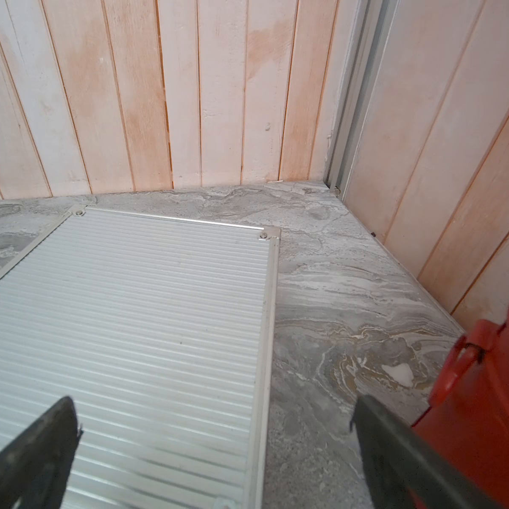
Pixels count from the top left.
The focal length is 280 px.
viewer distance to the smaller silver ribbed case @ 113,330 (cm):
18
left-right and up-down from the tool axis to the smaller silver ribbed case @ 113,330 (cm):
left: 7, then down: 3
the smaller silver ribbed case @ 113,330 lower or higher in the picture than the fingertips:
higher
